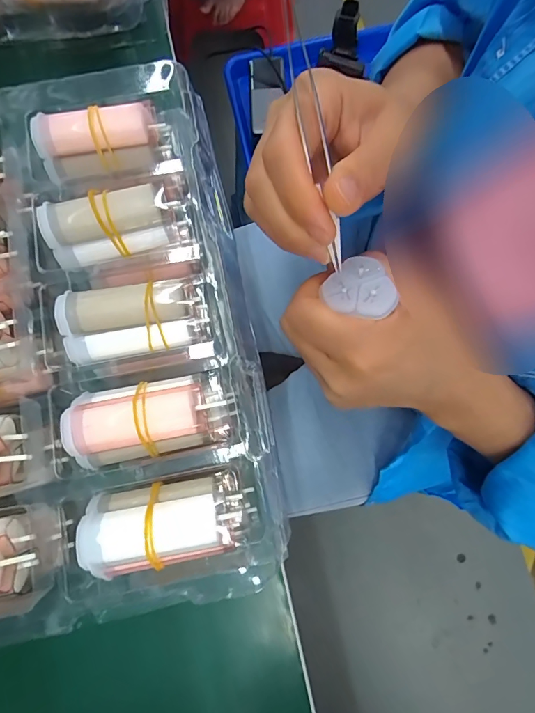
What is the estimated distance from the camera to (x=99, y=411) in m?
0.185

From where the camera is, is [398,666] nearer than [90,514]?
No

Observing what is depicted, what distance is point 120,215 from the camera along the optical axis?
0.201 m

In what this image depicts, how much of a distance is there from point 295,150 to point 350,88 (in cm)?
4.6

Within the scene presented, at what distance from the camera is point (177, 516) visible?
0.588 feet

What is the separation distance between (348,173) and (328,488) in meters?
0.292

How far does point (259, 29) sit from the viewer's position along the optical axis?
3.465ft

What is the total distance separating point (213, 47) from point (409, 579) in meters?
1.369

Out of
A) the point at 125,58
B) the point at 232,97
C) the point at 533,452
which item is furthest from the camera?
the point at 232,97

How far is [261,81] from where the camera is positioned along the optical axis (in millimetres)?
585

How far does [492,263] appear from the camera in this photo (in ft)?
0.794

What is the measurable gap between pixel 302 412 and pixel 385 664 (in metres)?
0.703

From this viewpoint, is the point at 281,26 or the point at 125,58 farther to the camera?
the point at 281,26

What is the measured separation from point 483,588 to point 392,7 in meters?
2.210

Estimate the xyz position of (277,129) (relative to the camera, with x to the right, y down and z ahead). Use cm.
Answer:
(0.4, -9.4, 16.5)

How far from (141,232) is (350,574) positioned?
0.834 meters

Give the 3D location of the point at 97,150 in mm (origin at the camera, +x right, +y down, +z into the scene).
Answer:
(-92, -111, 215)

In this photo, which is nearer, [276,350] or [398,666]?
[276,350]

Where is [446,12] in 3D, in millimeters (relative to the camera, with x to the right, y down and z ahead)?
(119, -228, 264)

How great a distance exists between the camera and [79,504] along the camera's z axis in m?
0.225

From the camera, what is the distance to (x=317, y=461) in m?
0.372

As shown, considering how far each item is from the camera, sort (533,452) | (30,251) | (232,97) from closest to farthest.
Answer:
1. (533,452)
2. (30,251)
3. (232,97)

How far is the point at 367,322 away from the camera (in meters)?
0.192
